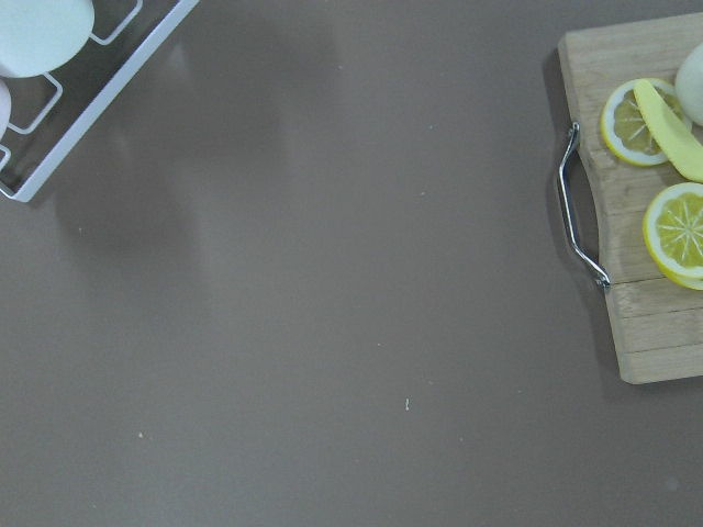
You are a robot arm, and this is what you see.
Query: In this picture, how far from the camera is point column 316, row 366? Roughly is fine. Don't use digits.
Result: Thirty-five centimetres.
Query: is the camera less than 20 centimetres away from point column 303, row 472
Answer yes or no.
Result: No.
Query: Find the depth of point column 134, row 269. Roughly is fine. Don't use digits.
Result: Thirty-seven centimetres.
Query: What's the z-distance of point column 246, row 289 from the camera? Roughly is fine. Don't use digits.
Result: Thirty-six centimetres.
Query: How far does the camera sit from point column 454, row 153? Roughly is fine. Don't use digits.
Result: Thirty-six centimetres.
